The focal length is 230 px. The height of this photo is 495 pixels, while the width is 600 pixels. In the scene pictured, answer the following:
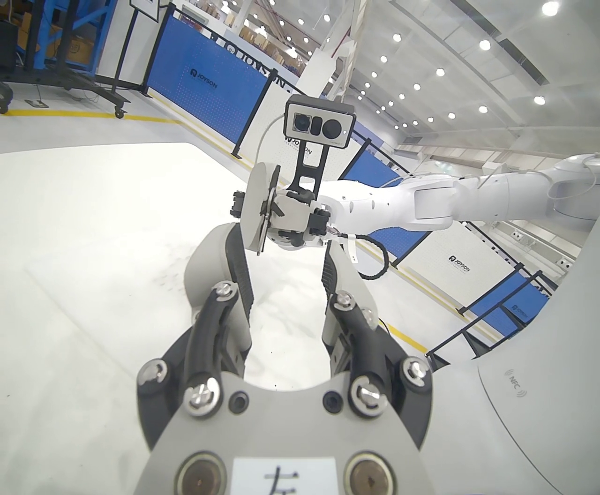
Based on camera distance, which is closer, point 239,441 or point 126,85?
point 239,441

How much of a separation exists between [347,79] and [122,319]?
7.91 meters

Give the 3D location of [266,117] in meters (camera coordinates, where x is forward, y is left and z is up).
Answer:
(2.992, 0.333, 1.765)

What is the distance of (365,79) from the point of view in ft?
20.49

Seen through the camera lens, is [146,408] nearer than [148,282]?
Yes

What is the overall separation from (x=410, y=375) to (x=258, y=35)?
819.2 cm

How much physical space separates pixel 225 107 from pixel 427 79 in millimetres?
5280

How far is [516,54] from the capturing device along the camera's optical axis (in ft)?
10.73

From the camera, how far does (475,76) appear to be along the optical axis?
13.955 feet

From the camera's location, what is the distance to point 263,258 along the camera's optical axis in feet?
1.51

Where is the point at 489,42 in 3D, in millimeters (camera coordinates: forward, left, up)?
(3414, -3445, 3577)

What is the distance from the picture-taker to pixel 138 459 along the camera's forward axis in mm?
160

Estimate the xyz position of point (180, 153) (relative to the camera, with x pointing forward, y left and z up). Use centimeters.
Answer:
(58.3, 29.4, 24.9)

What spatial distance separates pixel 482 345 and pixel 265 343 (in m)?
2.39

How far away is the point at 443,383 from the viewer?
358 millimetres

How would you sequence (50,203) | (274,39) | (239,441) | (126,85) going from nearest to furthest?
(239,441) → (50,203) → (126,85) → (274,39)

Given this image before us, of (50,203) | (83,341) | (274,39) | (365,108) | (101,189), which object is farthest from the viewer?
(365,108)

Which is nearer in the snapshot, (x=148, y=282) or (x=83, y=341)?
(x=83, y=341)

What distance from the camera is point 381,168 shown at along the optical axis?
3.08 metres

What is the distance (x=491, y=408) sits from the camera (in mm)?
276

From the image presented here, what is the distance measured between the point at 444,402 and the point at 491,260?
4.25m

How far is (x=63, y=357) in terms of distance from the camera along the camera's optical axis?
175 mm

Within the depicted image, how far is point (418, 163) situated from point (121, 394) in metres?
7.78
